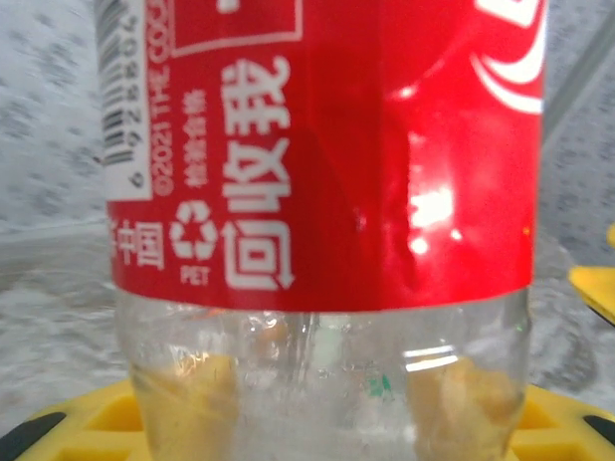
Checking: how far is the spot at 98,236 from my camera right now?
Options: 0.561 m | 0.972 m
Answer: 0.561 m
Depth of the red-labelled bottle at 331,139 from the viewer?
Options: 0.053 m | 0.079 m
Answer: 0.053 m
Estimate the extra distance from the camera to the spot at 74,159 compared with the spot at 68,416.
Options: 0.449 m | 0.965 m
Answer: 0.449 m
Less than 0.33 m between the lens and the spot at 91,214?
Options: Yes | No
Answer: No
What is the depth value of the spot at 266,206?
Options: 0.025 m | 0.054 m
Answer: 0.054 m
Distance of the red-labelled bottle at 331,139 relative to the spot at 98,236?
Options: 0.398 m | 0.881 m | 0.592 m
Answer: 0.592 m
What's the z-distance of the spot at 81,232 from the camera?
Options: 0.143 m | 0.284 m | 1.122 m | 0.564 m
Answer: 0.564 m
